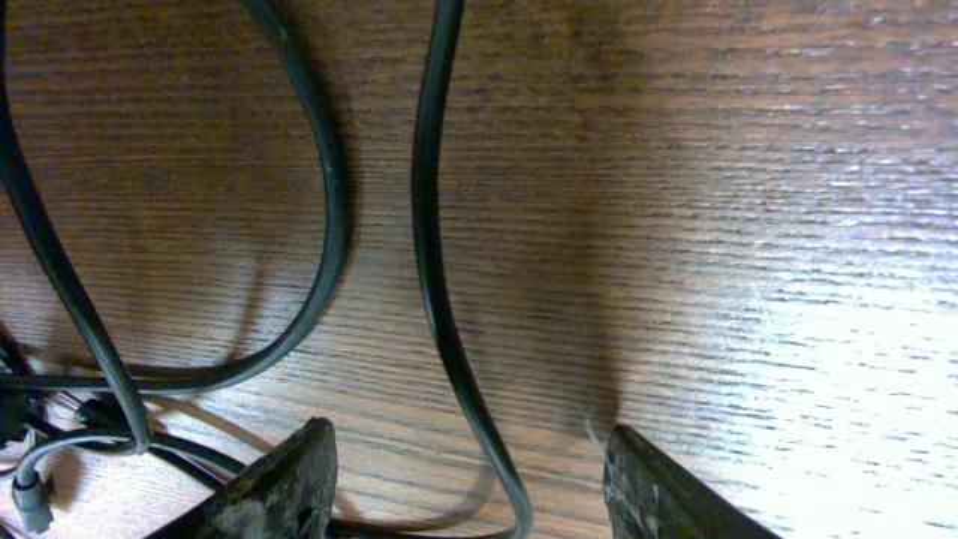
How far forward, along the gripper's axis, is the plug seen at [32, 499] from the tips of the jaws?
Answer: Approx. 52 millimeters.
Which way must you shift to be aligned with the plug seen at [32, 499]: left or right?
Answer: Left.
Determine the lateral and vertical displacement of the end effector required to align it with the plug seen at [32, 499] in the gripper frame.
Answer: Left: 161 millimeters / down: 78 millimeters.
